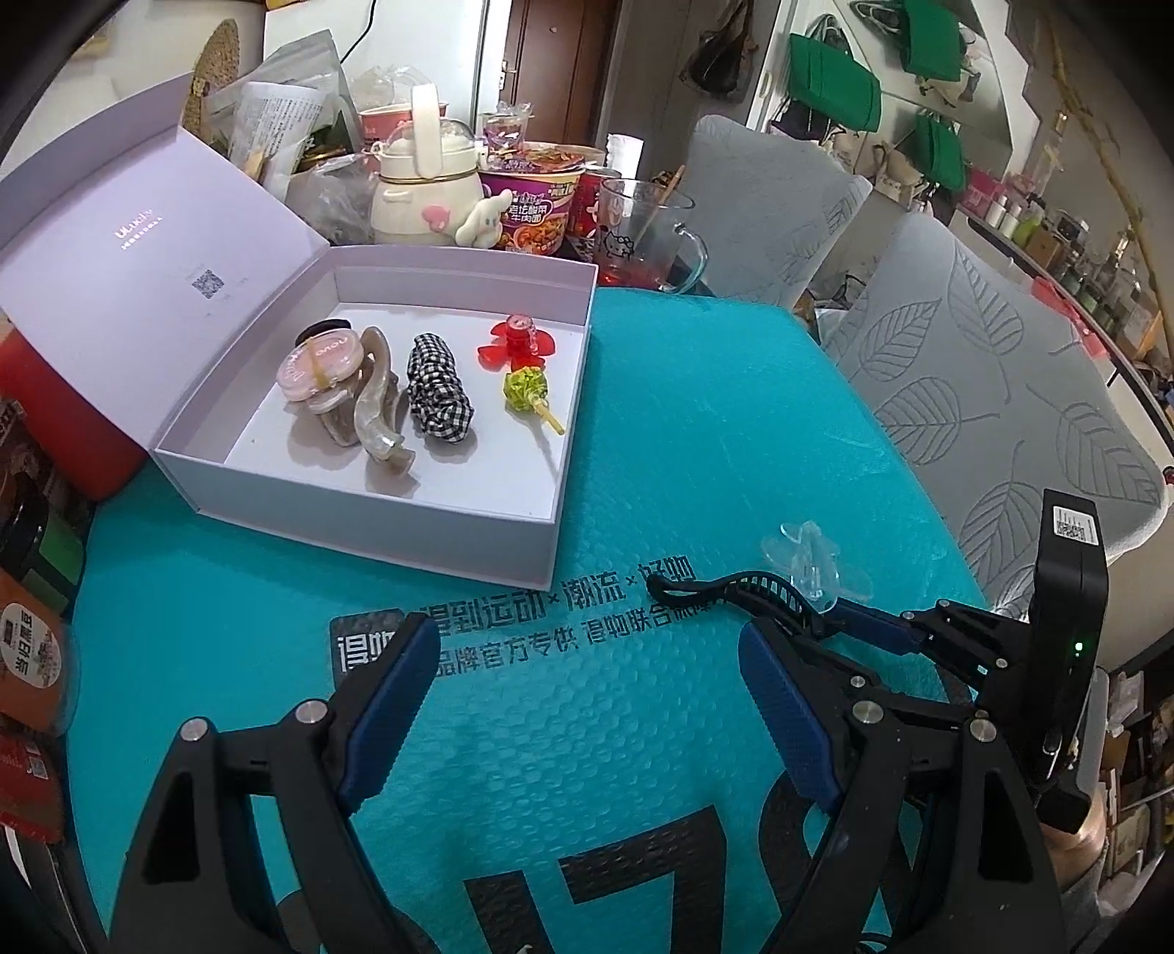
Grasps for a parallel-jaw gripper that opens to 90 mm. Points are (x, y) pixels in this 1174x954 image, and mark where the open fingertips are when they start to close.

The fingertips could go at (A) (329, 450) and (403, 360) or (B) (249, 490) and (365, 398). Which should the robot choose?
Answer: A

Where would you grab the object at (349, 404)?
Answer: [[316, 448], [405, 365]]

